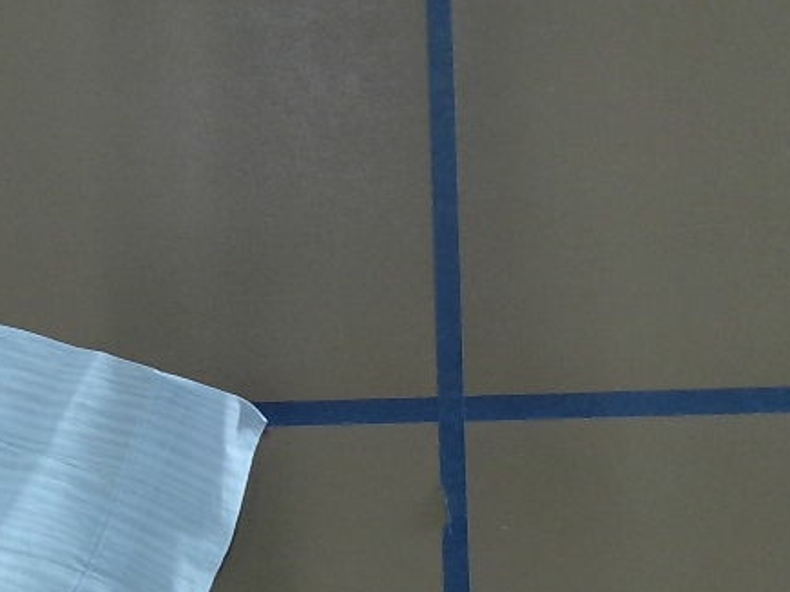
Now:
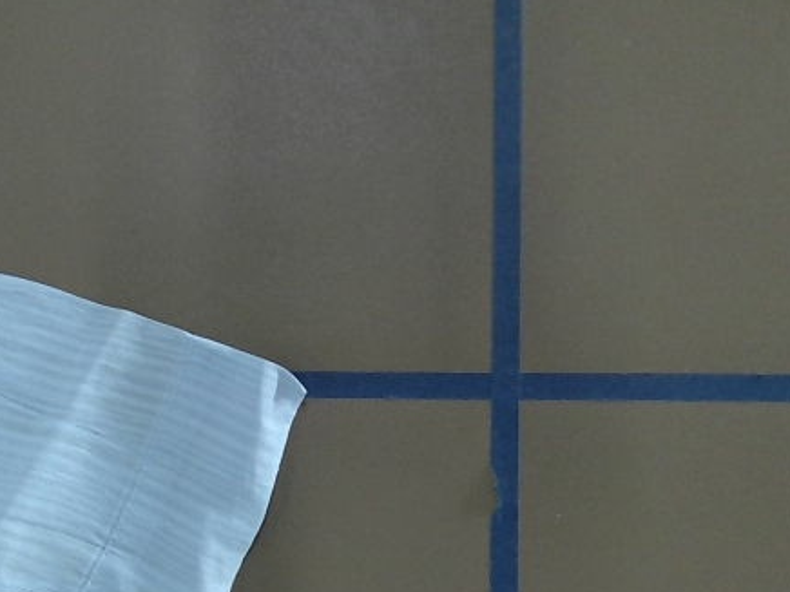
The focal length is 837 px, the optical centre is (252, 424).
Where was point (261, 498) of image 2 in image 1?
[228, 521]
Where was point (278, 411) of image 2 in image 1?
[241, 440]
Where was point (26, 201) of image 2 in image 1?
[4, 254]
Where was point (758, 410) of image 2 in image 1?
[687, 423]
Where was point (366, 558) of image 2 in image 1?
[329, 574]
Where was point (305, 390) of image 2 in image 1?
[265, 419]
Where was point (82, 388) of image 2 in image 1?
[60, 424]
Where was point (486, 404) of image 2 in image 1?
[434, 426]
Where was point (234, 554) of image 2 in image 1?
[205, 575]
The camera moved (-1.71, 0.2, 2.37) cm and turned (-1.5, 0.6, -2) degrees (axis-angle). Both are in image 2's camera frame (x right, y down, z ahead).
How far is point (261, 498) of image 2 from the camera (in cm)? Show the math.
In image 1: (228, 521)
Lens distortion: small
With the camera's turn undone = (228, 521) rotated by (1.5, -0.6, 2) degrees = (216, 498)
Parallax in x = 216 - 261 = -45 px
Pixels from centre = 216 - 252 = -36 px
Depth = (focal length * move right - pixels from centre * move ahead) / parallax = (837 * (-1.71) - (-36) * 2.37) / (-45) = (-1431.27 - (-85.32)) / (-45) = -1345.95 / (-45) = 29.9 cm
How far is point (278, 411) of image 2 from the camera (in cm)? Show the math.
In image 1: (241, 440)
Lens distortion: small
With the camera's turn undone = (241, 440) rotated by (1.5, -0.6, 2) degrees = (232, 418)
Parallax in x = 232 - 278 = -46 px
Pixels from centre = 232 - 252 = -20 px
Depth = (focal length * move right - pixels from centre * move ahead) / parallax = (837 * (-1.71) - (-20) * 2.37) / (-46) = (-1431.27 - (-47.4)) / (-46) = -1383.87 / (-46) = 30.1 cm
